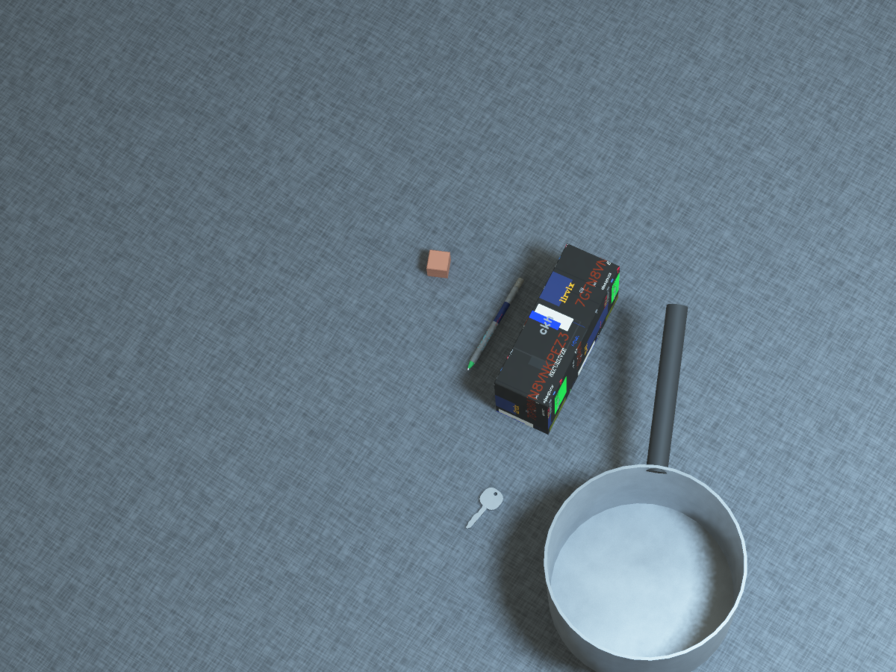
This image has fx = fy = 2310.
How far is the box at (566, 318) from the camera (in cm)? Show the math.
True size ≈ 19.1 cm
Endpoints: (515, 419), (598, 257)
Size in pixels = √((598 - 515)² + (419 - 257)²) = 182 px
Distance = focal length × true size / size in pixels = 2310 × 19.1 / 182 = 242.4 cm
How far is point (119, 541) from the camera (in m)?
2.43
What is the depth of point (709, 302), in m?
2.50
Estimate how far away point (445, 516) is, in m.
2.42
